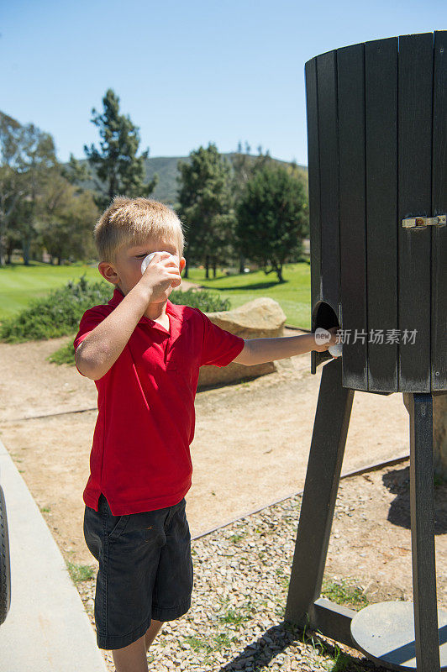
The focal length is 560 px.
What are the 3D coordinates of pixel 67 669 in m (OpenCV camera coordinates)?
(-0.60, 1.28, 2.14)

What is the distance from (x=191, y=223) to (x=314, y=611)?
113ft

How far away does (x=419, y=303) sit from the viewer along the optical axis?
1742 mm

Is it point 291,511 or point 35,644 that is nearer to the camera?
point 35,644

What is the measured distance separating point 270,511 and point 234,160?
208 feet

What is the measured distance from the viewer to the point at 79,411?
6.34m

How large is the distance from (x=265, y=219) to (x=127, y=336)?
21120 mm

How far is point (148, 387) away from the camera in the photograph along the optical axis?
1662 millimetres

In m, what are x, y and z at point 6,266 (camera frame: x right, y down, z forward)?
(-16.07, -5.13, 41.12)

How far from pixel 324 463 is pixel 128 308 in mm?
1158

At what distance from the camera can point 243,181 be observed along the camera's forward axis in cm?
5894

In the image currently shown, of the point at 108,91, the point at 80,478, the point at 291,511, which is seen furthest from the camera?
the point at 108,91

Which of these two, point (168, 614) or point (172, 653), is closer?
point (168, 614)

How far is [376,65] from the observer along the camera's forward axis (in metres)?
1.70

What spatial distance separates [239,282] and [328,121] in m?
23.4

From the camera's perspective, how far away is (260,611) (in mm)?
2576

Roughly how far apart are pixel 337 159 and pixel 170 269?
71cm

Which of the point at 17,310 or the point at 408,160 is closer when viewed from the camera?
the point at 408,160

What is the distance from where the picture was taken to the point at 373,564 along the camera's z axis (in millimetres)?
2918

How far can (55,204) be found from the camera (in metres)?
49.8

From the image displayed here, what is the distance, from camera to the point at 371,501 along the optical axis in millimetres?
3596

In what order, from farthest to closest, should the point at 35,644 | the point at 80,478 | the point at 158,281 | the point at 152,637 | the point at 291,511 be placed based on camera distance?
the point at 80,478
the point at 291,511
the point at 35,644
the point at 152,637
the point at 158,281

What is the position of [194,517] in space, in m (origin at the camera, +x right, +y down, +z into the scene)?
(-0.19, 1.18, 3.62)
